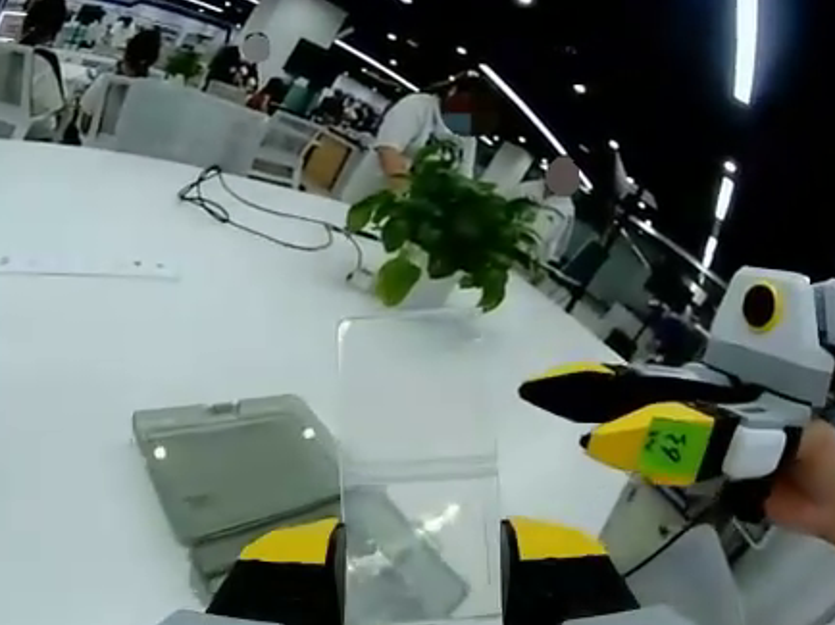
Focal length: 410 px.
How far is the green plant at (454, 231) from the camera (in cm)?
70.8
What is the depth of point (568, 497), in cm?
50.7
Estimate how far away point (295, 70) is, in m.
2.92
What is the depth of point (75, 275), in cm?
34.4
